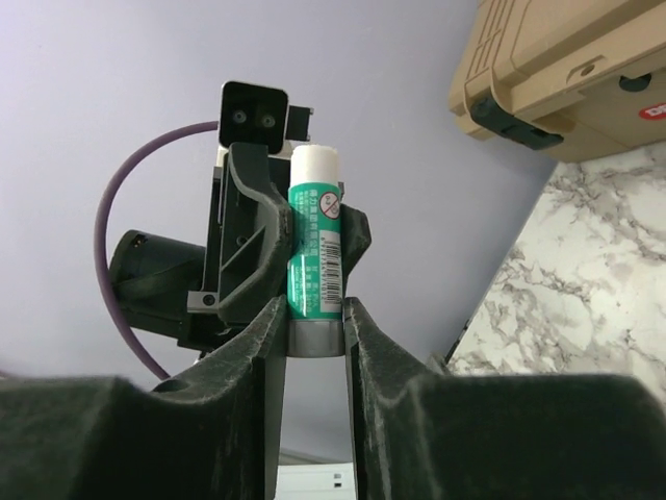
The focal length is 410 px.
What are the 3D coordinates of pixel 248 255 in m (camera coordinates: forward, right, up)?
(0.187, -0.040, -0.001)

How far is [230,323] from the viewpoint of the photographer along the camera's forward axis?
19.7 cm

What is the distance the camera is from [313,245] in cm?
13.7

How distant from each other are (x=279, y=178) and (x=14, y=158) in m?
0.567

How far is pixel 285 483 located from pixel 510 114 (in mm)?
488

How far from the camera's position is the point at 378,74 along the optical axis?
1.957ft

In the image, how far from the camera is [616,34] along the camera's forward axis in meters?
0.325

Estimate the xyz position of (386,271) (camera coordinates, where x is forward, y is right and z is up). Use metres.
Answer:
(0.701, 0.086, -0.032)

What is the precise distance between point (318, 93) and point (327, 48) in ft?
0.202

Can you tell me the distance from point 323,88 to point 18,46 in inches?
16.01

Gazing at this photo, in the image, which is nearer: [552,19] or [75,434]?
[75,434]

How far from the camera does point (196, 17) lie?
0.546 m

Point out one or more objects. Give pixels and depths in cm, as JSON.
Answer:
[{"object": "tan toolbox", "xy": [562, 73], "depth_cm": 37.8}]

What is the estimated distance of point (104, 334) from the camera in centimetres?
67.7

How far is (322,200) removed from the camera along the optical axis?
14.1cm

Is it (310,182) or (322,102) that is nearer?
(310,182)

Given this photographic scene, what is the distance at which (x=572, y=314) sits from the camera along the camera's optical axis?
0.502 metres

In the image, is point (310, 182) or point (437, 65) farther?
point (437, 65)
